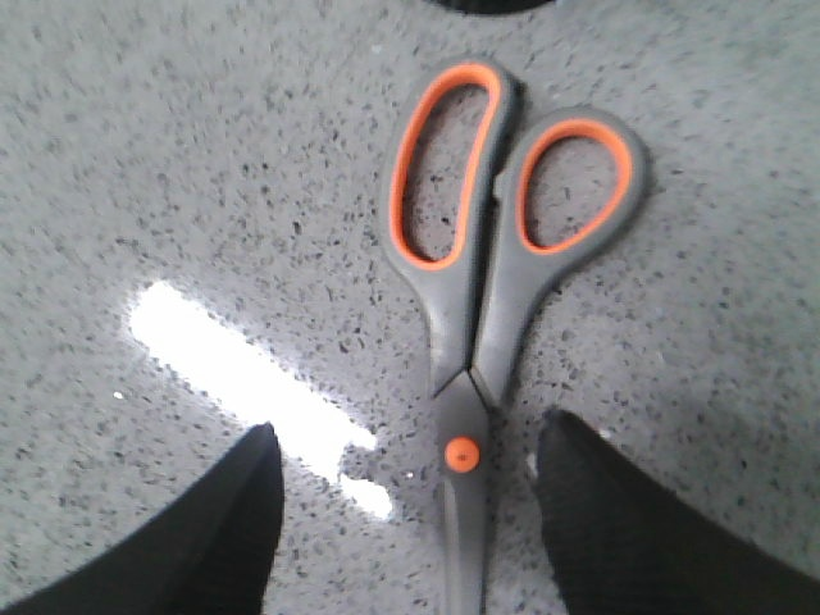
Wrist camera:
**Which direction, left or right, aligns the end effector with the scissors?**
right

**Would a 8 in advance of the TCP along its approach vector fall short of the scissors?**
no

